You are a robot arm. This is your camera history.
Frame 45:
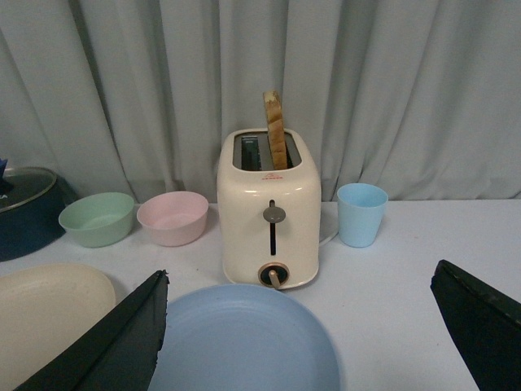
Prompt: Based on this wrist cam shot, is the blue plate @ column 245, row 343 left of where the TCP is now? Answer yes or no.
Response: Yes.

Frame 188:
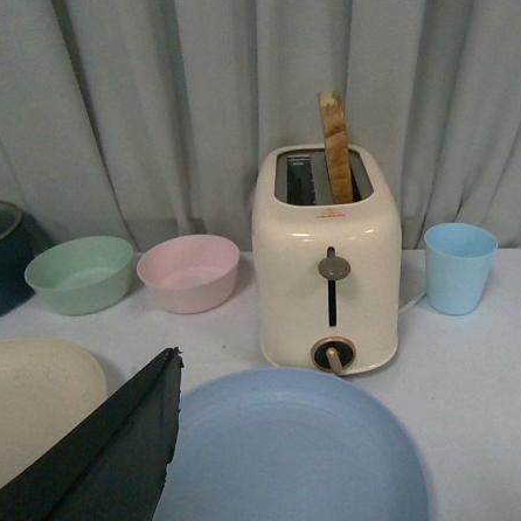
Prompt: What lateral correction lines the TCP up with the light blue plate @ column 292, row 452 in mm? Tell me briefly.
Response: For the light blue plate @ column 292, row 452: 26 mm left.

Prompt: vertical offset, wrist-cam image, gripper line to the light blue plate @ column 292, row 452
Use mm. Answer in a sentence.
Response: It's 253 mm down.

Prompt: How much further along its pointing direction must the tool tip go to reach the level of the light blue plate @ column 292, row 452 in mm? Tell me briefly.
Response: Still 158 mm.

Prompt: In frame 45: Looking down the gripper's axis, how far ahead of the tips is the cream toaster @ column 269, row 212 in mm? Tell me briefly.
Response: 224 mm.

